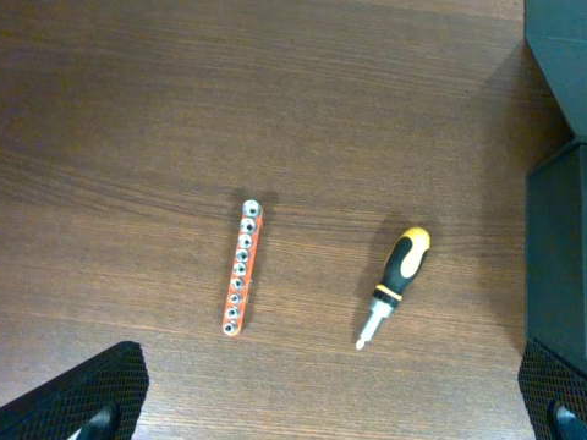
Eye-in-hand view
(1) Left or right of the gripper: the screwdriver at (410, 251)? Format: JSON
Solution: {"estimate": "right"}
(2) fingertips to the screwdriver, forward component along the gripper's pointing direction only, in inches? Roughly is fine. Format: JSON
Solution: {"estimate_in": 9}
